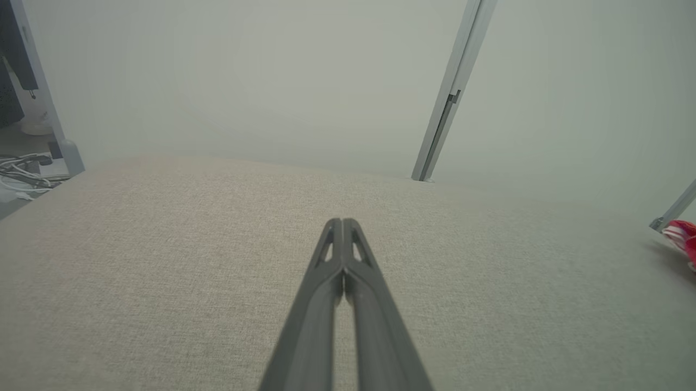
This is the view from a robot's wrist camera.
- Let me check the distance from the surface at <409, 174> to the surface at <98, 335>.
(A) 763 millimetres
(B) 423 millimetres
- A
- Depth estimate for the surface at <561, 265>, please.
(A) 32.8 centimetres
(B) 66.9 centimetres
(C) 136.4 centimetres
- A
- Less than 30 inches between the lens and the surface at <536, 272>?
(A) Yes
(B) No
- A
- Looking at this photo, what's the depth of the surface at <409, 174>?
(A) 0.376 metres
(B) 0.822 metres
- B
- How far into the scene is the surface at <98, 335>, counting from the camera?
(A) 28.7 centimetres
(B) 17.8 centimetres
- B
